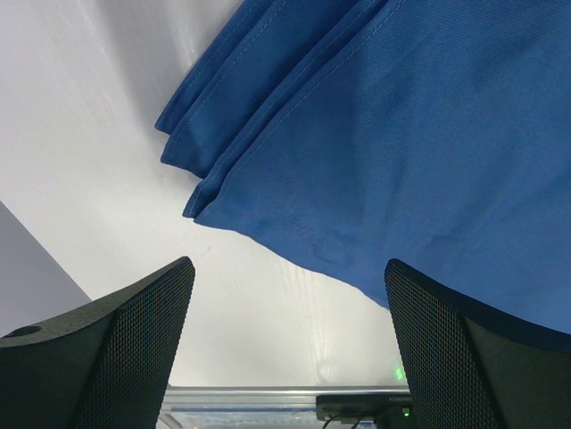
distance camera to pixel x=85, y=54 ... 0.13 m.
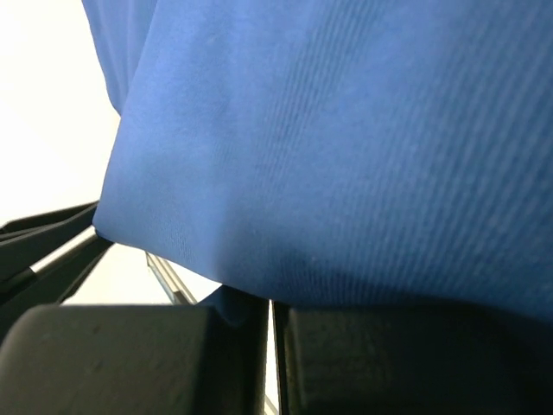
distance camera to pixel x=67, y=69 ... 0.53 m.
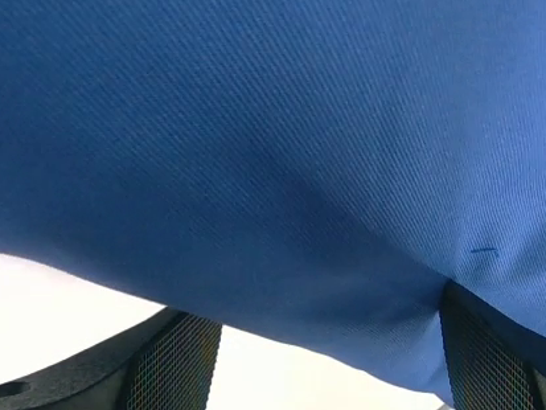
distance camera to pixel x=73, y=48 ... 0.10 m.
